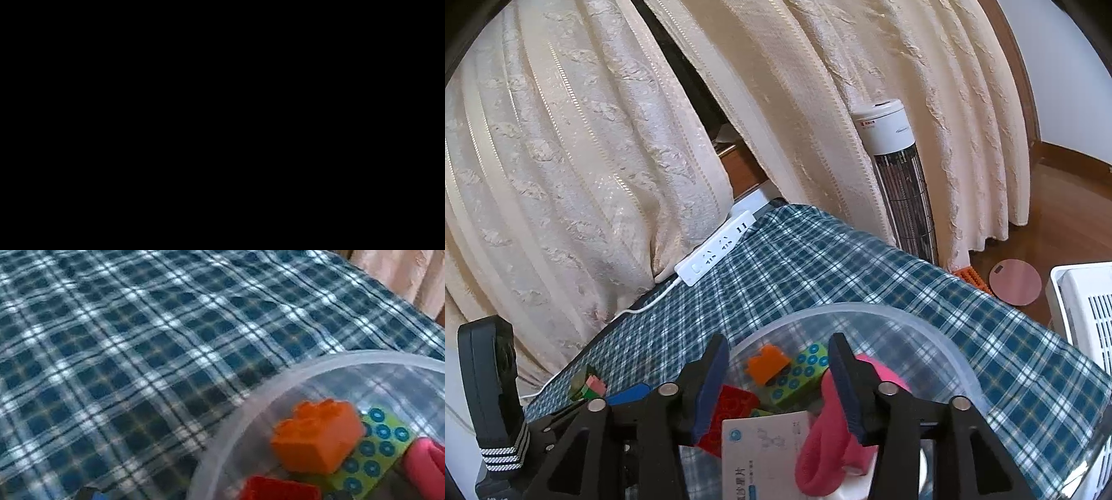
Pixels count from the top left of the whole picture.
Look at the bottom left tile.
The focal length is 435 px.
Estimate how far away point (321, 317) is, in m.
0.292
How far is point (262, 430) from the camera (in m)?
0.198
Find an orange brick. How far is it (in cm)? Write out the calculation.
Location: (316, 437)
Edges: (284, 469), (350, 403)
Apparent size = √((350 - 284)² + (469 - 403)²) = 93 px
Real size ≈ 4.3 cm
Distance from the camera = focal length × real size / apparent size = 435 × 4.3 / 93 = 20.1 cm
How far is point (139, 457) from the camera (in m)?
0.210
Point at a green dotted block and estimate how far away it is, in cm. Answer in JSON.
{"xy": [376, 458], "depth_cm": 20.2}
